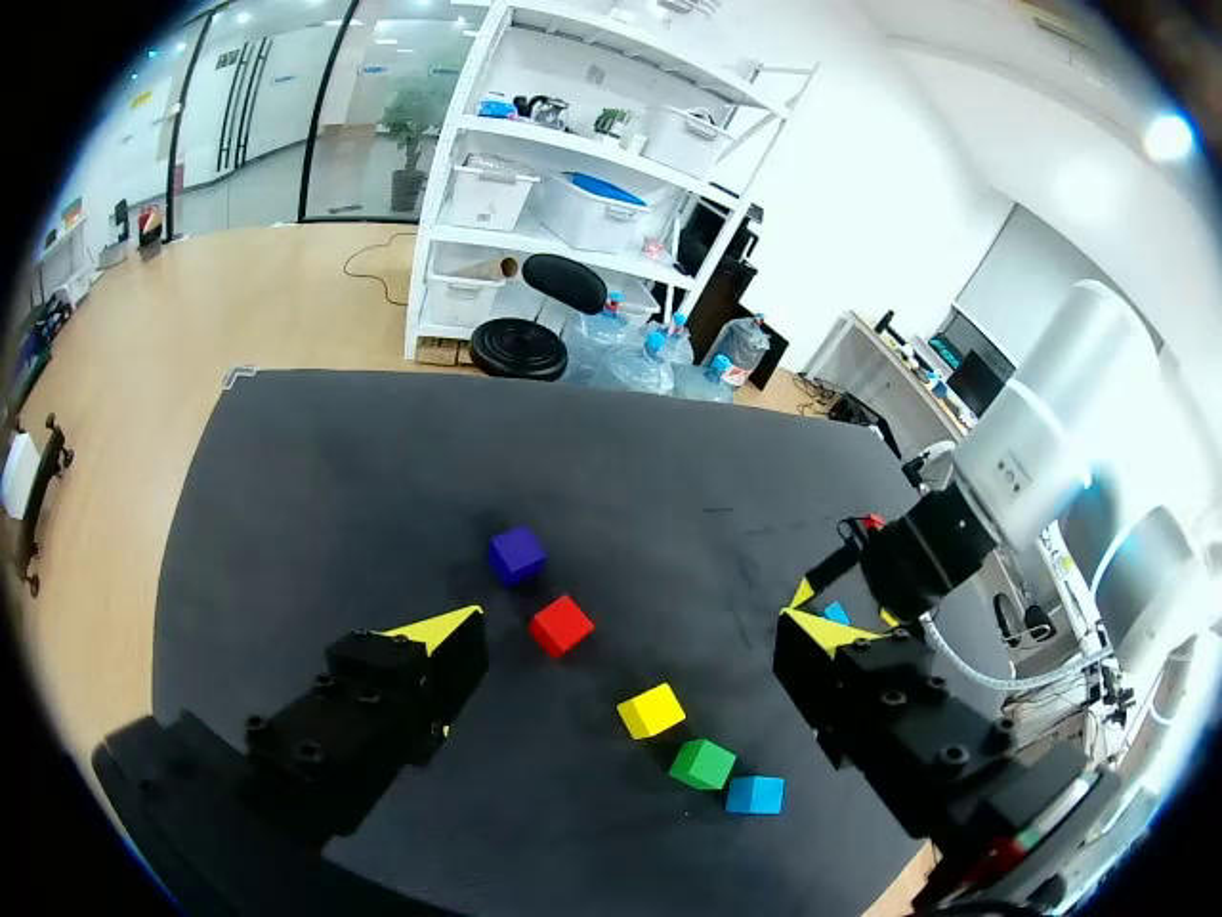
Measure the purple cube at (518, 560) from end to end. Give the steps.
Physical size ≈ 3.7 cm
Edges: (504, 531), (527, 577)
Size in the image = √((527 - 504)² + (577 - 531)²) = 51 px
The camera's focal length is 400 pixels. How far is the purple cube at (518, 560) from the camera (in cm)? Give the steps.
Distance from the camera = focal length × physical size / size in the image = 400 × 3.7 / 51 = 29.0 cm
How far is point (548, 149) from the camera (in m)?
1.255
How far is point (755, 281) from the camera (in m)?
2.170
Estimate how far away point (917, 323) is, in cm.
246.2
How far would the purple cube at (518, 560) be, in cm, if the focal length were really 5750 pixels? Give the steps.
Distance from the camera = focal length × physical size / size in the image = 5750 × 3.7 / 51 = 417.2 cm
